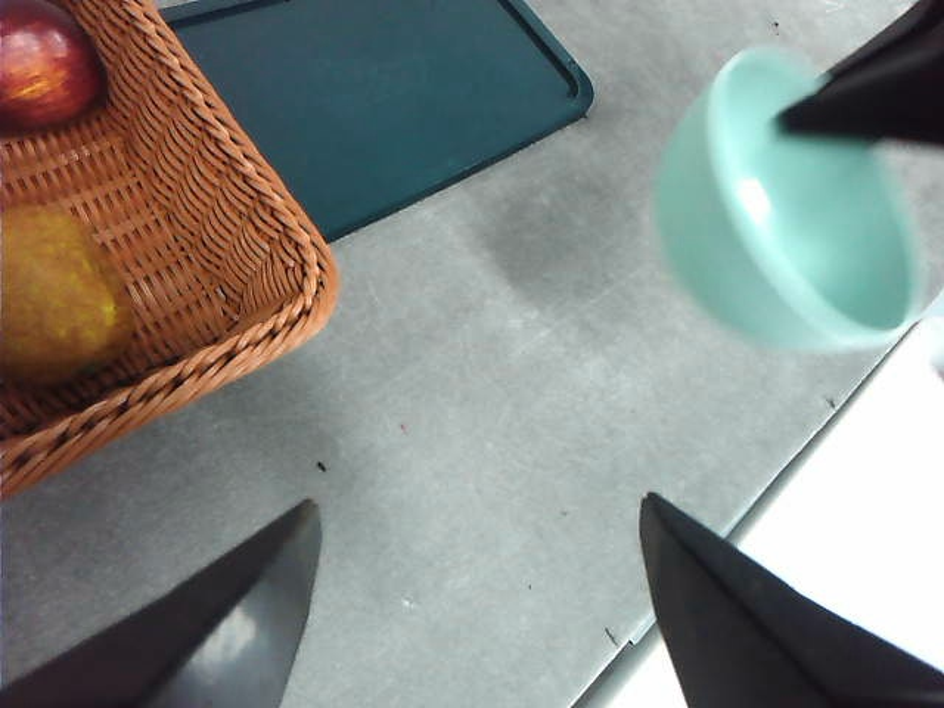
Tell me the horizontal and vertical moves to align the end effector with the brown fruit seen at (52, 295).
left 15.7 cm, up 0.6 cm
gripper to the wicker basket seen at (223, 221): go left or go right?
left
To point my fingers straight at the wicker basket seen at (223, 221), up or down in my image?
up
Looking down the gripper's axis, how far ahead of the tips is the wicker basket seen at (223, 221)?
about 19.7 cm
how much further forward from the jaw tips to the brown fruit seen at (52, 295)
about 13.0 cm
